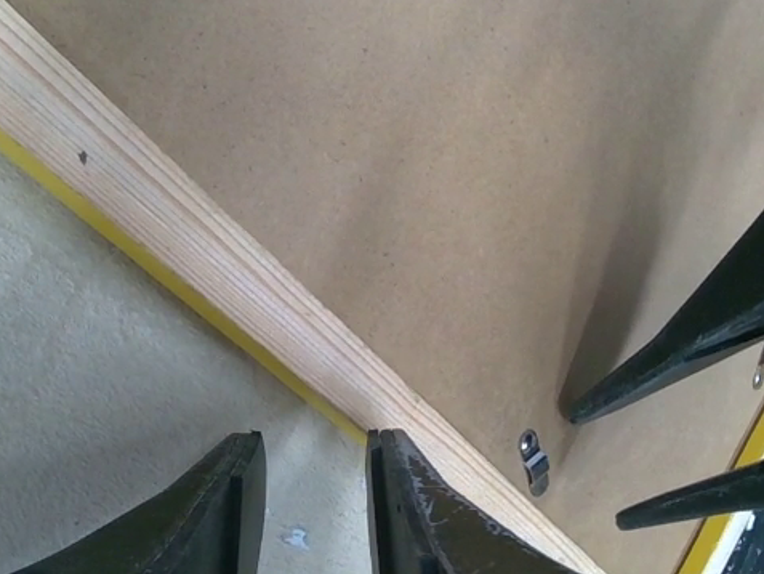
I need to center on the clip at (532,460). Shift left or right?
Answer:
right
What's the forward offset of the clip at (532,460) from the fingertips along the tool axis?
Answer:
2.7 centimeters
